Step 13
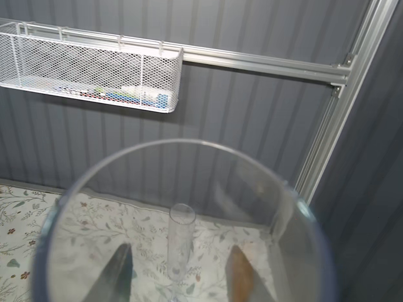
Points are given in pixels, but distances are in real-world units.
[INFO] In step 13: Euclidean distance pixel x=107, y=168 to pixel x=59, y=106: 24.2 inches
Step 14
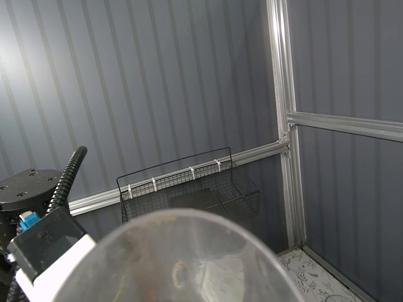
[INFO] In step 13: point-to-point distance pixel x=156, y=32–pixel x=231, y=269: 20.2 inches
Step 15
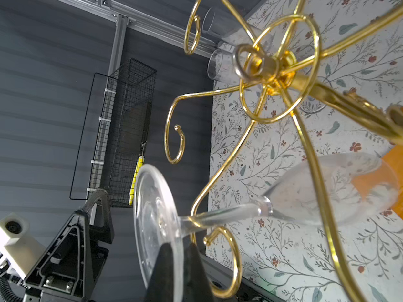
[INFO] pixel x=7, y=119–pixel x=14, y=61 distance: 6.4 inches
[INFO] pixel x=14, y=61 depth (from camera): 21.8 inches
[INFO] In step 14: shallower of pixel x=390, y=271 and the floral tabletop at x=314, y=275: The floral tabletop at x=314, y=275
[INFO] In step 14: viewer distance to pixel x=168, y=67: 24.5 inches
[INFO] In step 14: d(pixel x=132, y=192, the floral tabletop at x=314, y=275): 23.9 inches
